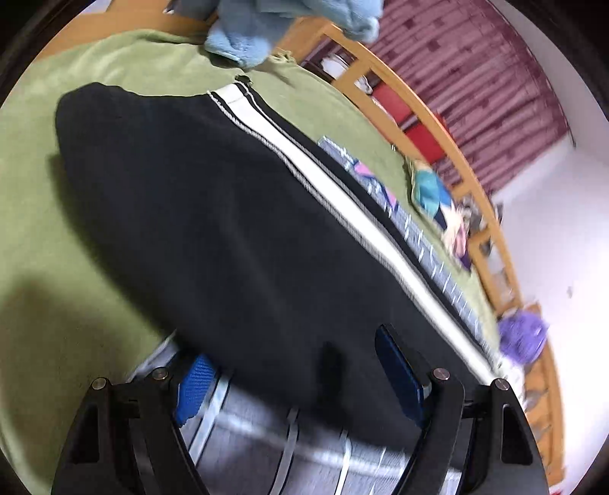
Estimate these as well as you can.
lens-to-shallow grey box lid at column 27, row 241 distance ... can't see any shallow grey box lid
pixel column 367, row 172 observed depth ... 0.357 meters
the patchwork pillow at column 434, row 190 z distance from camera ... 0.593 meters
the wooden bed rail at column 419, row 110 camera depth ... 0.672 meters
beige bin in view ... no
